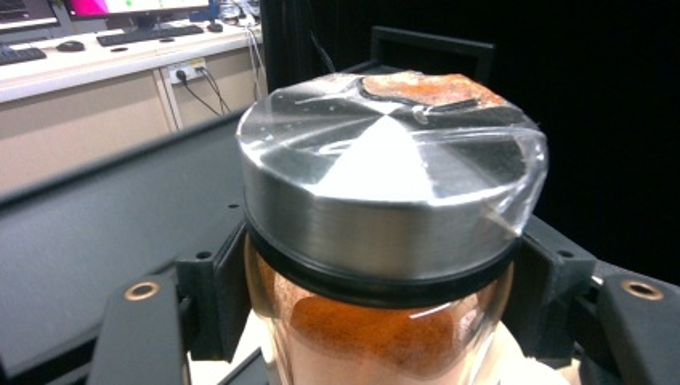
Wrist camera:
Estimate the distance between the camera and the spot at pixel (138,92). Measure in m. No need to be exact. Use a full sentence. The camera's distance to the spot at pixel (138,92) comes out to 1.4 metres.
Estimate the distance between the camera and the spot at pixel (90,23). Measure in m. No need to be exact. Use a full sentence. The camera's distance to the spot at pixel (90,23) comes out to 1.6 metres.
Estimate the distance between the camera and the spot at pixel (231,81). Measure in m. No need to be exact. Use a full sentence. The camera's distance to the spot at pixel (231,81) comes out to 1.7 metres.
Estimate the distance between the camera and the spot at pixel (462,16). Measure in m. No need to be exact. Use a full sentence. The camera's distance to the spot at pixel (462,16) comes out to 1.0 metres.
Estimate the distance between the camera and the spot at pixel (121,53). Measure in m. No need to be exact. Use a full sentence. The camera's distance to the spot at pixel (121,53) comes out to 1.4 metres.
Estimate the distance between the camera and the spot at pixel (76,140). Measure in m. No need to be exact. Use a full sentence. The camera's distance to the spot at pixel (76,140) comes out to 1.3 metres.
